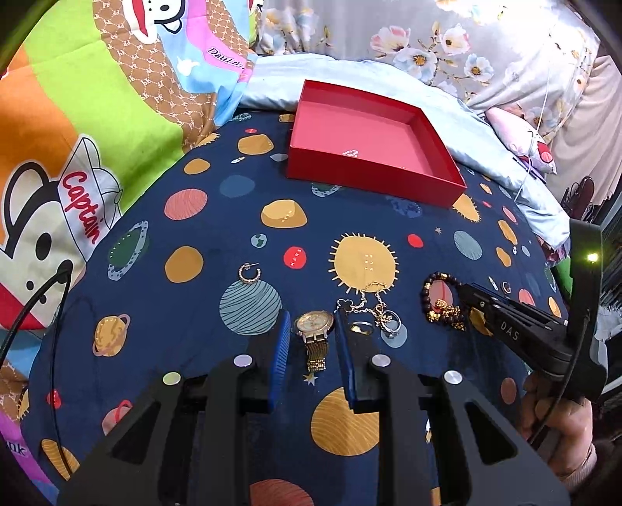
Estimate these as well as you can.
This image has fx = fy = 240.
The camera sees the gold watch at x=314, y=331 at a depth of 0.122 m.
The surface at x=439, y=169 is at a depth of 0.328 m.
The nearer to the camera, of the surface at x=359, y=260 and the surface at x=268, y=132, is the surface at x=359, y=260.
The depth of the surface at x=303, y=127 is 0.345 m.
